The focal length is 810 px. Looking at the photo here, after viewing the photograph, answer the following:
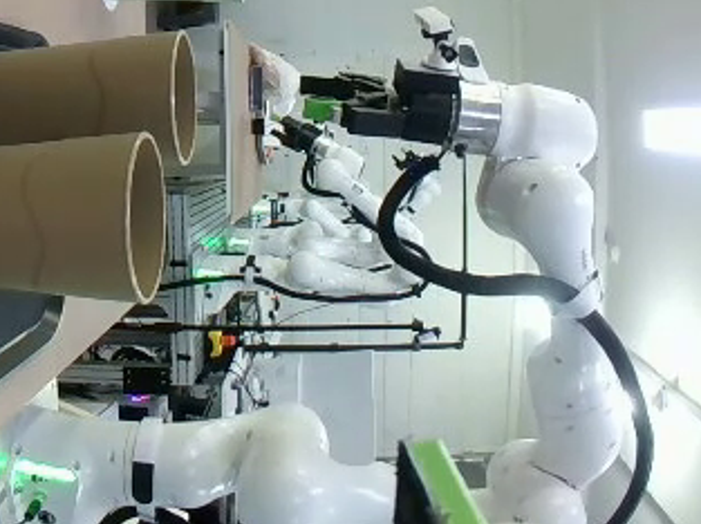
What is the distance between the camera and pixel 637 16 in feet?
11.772

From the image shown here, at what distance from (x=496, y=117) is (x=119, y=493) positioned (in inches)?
25.70

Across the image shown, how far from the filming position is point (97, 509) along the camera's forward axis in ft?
3.192

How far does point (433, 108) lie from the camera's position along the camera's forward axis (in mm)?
841

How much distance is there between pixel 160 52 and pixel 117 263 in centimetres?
17.3

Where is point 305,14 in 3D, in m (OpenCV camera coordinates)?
(-0.239, -1.454, 4.644)

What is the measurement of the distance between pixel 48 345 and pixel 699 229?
115.13 inches

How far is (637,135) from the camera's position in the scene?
12.029 ft

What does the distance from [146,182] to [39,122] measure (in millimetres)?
105

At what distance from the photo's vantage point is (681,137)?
3.212 m

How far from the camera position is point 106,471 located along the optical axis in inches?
38.13

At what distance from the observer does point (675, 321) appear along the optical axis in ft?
10.774

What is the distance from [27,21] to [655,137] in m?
3.285

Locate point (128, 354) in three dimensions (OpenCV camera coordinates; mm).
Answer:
(-745, 326, 2692)

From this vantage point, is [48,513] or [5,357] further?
[48,513]

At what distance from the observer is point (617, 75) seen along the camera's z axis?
3.855m

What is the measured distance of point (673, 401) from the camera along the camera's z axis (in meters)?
3.191

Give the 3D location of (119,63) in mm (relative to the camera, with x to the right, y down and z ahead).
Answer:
(-138, -120, 467)

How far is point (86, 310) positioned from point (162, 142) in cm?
42.1
